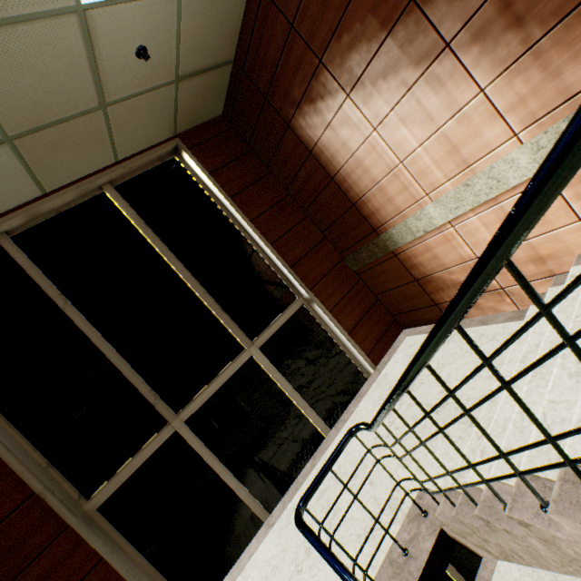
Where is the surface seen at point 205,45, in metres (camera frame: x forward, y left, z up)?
(3.61, 1.06, 3.04)

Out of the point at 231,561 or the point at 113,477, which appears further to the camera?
the point at 231,561

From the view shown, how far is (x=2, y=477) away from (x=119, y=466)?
1.05 meters

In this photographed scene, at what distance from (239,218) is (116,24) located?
2545 millimetres

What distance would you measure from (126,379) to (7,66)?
10.7 ft

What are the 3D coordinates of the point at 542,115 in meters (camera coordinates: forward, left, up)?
(2.43, -2.11, 1.46)

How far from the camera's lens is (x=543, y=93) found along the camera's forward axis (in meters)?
2.35

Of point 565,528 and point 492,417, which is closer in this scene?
point 565,528

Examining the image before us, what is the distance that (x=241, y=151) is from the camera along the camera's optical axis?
504 centimetres

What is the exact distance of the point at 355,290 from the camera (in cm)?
523

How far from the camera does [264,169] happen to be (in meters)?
5.13

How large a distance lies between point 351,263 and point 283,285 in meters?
1.31

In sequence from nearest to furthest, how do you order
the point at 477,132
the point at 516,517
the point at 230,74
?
the point at 516,517
the point at 477,132
the point at 230,74

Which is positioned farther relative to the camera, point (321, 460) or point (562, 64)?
point (321, 460)

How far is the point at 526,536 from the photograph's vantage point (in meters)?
1.44

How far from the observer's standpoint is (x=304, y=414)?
4.50m

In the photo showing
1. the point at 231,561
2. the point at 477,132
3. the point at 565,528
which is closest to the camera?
the point at 565,528

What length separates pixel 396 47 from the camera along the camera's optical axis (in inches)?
111

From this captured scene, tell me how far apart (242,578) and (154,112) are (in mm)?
5816

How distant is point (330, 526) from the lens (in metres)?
3.00

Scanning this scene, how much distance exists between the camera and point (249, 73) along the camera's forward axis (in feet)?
13.6

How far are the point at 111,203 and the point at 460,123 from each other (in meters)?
4.48

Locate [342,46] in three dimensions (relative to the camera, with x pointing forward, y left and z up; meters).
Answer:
(3.12, -0.56, 2.62)
